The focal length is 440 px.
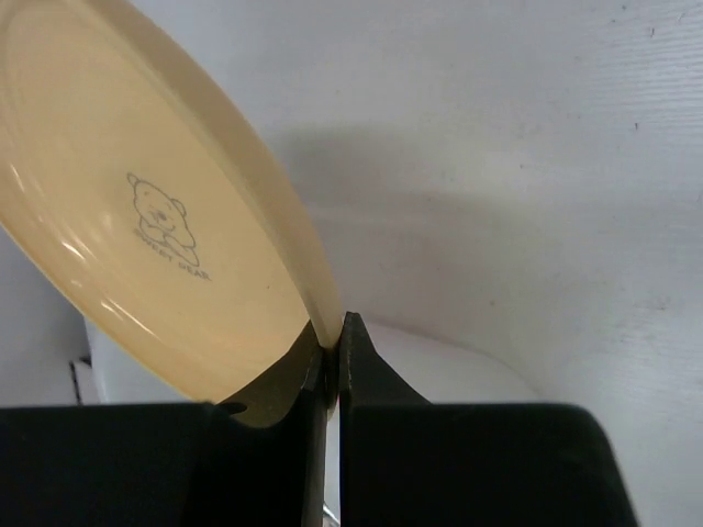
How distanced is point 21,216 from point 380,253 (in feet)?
0.714

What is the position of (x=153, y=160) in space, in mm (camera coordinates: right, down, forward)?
(-65, -35, 141)

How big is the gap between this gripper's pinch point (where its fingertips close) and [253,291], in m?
0.034

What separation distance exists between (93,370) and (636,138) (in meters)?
0.749

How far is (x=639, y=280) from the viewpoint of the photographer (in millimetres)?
238

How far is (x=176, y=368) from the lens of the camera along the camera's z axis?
214 millimetres

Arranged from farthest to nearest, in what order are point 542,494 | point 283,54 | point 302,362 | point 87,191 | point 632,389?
point 283,54 → point 632,389 → point 87,191 → point 302,362 → point 542,494

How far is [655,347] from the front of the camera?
0.792 feet

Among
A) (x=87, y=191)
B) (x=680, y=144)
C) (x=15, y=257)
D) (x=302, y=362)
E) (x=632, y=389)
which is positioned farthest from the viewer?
(x=15, y=257)

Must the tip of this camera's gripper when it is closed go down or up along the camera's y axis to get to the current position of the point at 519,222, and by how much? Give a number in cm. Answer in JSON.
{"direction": "up", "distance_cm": 4.7}

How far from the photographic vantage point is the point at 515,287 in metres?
0.278

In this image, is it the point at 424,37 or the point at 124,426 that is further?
the point at 424,37

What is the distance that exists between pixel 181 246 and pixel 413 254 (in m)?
0.183

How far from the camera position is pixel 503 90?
0.255 m

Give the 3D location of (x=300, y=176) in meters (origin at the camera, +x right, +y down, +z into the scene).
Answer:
(-0.044, -0.074, 0.356)

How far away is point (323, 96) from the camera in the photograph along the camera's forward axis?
32.6 cm

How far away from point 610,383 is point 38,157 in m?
0.317

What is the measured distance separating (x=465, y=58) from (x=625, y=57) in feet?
0.282

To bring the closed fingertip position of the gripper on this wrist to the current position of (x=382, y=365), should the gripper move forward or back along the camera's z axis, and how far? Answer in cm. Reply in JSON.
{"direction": "back", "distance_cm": 5.3}

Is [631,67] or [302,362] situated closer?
[302,362]

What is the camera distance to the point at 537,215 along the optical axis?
0.855ft

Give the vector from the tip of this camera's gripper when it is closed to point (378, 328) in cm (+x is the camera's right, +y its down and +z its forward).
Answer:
(2.5, 3.0, 19.3)

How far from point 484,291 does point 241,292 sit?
182mm

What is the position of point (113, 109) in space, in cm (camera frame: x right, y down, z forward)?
(-7.4, -4.9, 13.3)

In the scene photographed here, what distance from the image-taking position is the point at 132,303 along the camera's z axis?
211 mm

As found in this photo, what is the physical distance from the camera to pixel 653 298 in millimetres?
236

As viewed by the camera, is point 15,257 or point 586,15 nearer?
point 586,15
